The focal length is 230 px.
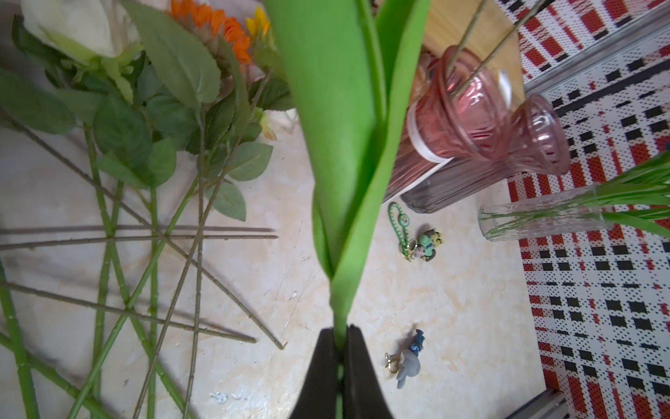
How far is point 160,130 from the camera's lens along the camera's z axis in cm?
25.1

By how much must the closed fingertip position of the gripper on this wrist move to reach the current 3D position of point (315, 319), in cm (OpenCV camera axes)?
(-3.1, 8.8, 21.4)

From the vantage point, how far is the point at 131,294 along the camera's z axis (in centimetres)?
22.4

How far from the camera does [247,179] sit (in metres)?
0.29

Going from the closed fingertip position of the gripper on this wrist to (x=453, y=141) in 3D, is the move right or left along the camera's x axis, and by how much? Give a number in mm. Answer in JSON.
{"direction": "right", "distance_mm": 94}

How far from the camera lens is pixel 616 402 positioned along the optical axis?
50.2 centimetres

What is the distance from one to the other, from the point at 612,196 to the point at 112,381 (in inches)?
27.57

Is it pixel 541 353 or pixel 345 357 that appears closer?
pixel 345 357

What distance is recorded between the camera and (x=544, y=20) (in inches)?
19.81

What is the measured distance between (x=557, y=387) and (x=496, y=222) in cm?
43.8

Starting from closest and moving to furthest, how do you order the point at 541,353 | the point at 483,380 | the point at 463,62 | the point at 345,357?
the point at 345,357, the point at 463,62, the point at 483,380, the point at 541,353

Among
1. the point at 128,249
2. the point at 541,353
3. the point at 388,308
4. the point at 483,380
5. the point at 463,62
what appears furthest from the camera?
the point at 541,353

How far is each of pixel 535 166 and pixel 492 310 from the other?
0.36m

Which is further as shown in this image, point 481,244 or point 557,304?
point 557,304

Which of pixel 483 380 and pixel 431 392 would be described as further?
pixel 483 380

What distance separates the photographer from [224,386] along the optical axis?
247mm

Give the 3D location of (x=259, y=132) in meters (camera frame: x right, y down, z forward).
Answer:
(-0.103, -0.091, 0.305)

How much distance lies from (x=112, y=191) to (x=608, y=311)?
2.968ft

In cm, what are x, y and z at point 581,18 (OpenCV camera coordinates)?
(51.5, -37.5, 49.7)

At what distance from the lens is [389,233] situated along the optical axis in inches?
15.89

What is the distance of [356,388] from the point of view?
0.06 m

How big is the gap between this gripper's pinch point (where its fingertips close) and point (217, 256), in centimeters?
22.0

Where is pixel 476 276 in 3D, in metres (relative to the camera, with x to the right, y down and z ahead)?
(0.292, 0.138, 0.500)

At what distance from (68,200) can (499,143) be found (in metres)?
0.40

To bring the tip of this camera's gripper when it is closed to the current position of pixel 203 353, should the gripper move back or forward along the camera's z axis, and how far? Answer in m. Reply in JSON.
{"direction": "forward", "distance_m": 0.149}

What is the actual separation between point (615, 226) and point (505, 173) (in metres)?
0.46

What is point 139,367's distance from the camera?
0.713 ft
